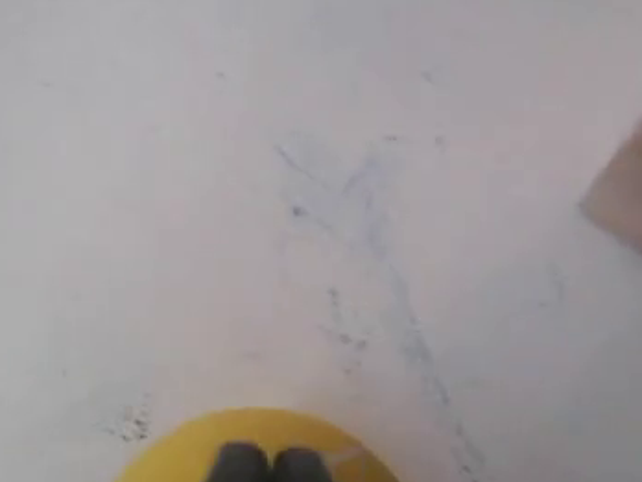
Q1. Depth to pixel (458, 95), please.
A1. Roughly 0.167 m from the viewpoint.

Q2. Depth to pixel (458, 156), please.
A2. Roughly 0.167 m from the viewpoint.

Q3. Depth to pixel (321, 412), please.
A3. Roughly 0.167 m from the viewpoint.

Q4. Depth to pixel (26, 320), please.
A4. Roughly 0.178 m from the viewpoint.

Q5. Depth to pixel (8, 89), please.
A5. Roughly 0.183 m from the viewpoint.

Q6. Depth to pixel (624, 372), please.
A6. Roughly 0.159 m from the viewpoint.

